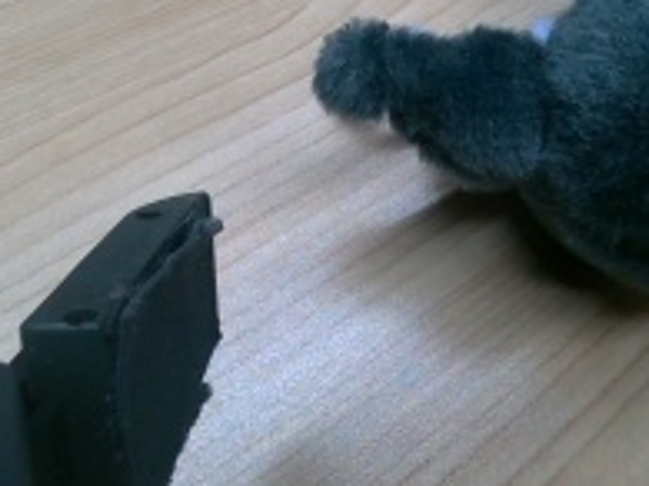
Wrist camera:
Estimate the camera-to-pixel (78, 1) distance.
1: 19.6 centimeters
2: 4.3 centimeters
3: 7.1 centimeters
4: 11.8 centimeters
1: 19.6 centimeters
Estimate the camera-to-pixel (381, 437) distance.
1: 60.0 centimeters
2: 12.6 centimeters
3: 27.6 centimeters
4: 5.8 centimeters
2: 12.6 centimeters
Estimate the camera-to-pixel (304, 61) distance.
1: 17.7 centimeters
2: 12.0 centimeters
1: 17.7 centimeters
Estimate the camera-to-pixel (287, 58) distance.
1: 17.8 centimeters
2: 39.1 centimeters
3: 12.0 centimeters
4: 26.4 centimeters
1: 17.8 centimeters
